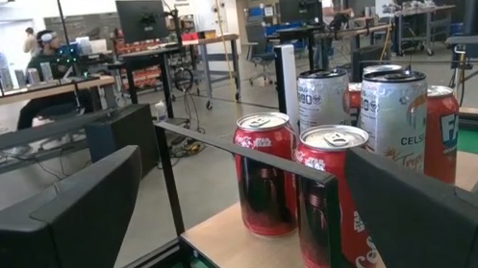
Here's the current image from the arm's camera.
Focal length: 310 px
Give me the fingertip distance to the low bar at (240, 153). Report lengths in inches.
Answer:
~4.6 inches.
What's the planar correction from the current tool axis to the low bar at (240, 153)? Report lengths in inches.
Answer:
0.3 inches right, 2.1 inches down.
